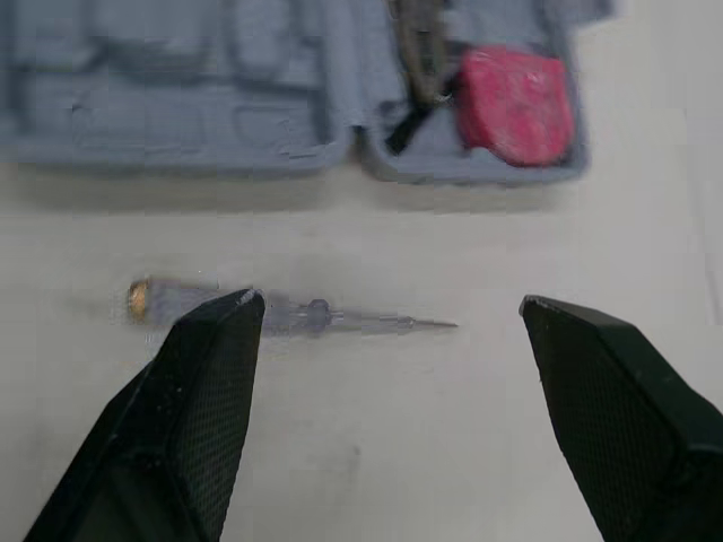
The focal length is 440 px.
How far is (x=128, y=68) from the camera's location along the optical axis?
0.485ft

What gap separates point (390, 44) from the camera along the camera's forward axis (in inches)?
7.42

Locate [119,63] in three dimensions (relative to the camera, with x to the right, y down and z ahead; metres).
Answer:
(-0.083, -0.072, 0.147)

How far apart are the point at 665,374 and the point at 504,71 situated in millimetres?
180

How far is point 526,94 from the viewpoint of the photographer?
8.18 inches

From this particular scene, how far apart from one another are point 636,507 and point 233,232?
14.3cm

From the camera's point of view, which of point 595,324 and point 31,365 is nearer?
point 595,324

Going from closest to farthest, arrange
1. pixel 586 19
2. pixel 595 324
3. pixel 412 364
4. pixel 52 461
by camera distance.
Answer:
pixel 595 324
pixel 52 461
pixel 412 364
pixel 586 19

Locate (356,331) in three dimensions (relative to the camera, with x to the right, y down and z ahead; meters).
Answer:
(-0.003, 0.022, 0.177)

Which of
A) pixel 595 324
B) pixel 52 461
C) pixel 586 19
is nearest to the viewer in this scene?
pixel 595 324

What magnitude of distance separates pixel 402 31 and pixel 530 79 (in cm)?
6.8

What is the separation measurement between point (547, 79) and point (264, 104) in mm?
141

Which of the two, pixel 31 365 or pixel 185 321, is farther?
pixel 31 365

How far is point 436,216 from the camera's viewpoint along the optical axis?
0.657ft

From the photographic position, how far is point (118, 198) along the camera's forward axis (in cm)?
14.9

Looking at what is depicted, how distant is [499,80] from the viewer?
202mm

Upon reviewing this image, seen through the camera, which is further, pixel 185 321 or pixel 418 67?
pixel 418 67

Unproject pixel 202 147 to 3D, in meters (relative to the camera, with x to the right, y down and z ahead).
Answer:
(-0.058, -0.046, 0.158)

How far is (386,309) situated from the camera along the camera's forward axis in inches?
7.21

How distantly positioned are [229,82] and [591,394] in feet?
0.511

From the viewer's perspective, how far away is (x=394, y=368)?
0.181 m

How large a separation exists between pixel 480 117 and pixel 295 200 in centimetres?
9.1

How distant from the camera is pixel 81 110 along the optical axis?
0.146 meters
